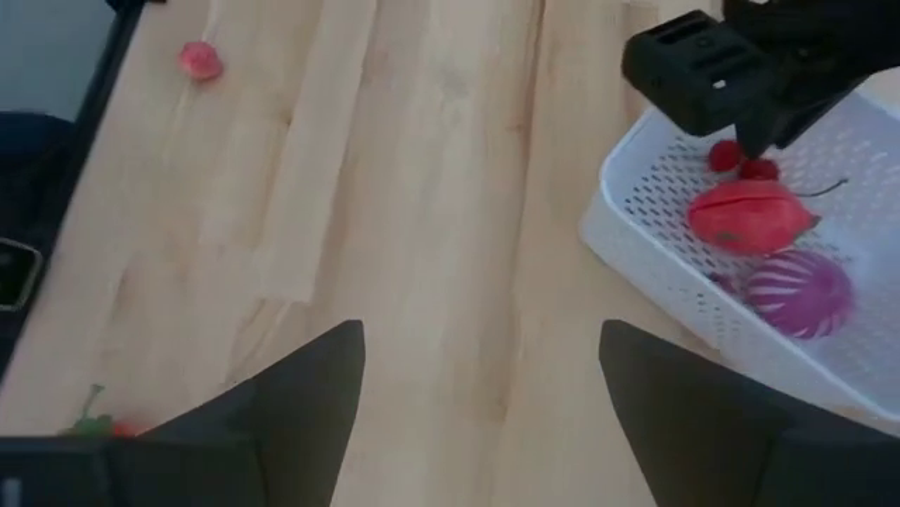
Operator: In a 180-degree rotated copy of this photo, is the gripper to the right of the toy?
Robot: yes
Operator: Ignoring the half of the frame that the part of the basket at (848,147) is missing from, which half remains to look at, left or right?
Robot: right
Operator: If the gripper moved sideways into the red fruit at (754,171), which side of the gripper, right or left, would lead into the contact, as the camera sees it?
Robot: right
